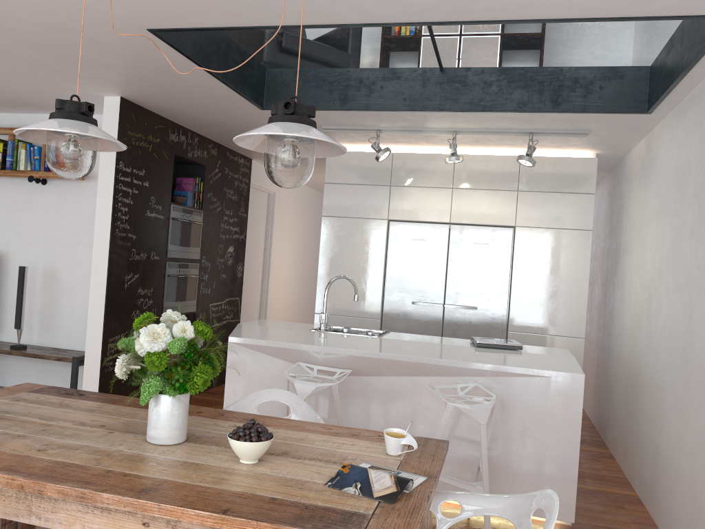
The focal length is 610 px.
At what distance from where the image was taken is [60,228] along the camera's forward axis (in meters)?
5.28

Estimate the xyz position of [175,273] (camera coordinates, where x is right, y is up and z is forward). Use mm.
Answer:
(-1581, -77, 5466)

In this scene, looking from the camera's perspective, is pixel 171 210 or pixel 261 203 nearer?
pixel 171 210

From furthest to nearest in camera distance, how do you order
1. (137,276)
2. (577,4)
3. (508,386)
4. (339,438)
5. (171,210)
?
(171,210)
(137,276)
(508,386)
(577,4)
(339,438)

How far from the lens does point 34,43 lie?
11.4 feet

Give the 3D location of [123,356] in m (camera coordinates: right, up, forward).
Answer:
(-0.75, -0.30, 1.99)

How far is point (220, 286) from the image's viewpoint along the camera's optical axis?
6380 mm

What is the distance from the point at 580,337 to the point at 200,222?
3.60 metres

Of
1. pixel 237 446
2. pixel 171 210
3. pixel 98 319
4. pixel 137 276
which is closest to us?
pixel 237 446

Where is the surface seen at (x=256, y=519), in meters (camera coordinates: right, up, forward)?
(-0.23, -0.62, 1.49)

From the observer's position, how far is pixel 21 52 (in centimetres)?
366

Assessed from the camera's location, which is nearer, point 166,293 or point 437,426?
point 437,426

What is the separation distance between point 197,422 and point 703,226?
2.62 m

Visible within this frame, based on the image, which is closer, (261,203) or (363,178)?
(363,178)

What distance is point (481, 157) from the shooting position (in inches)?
213

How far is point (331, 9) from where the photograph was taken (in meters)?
2.73

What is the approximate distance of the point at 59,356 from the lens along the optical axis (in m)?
4.87

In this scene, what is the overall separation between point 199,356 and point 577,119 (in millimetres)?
3290

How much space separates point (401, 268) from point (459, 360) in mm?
2096

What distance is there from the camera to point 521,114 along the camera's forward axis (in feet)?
13.9

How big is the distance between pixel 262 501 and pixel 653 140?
3924 mm

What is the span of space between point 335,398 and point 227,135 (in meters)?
3.17

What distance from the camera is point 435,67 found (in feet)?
14.0
